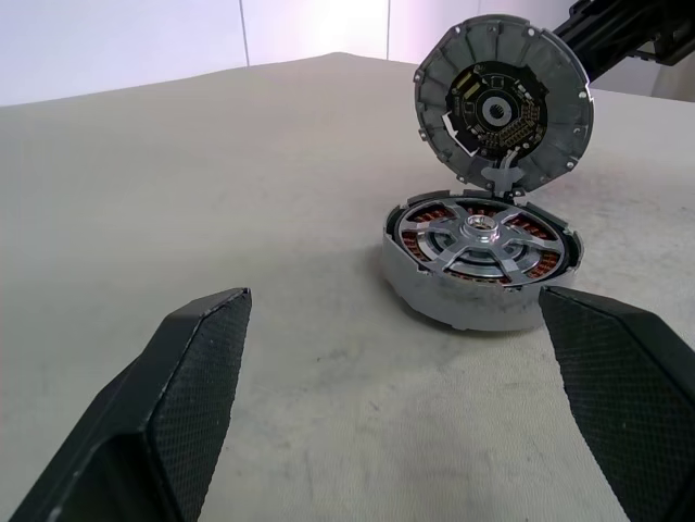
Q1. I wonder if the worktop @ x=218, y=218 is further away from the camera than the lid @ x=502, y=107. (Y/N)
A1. Y

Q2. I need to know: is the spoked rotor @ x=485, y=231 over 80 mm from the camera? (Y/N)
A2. Y

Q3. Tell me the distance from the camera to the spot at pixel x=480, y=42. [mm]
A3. 197 mm

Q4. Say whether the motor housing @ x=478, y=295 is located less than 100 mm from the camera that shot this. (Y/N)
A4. N

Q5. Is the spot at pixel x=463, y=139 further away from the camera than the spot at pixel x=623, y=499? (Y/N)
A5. Y

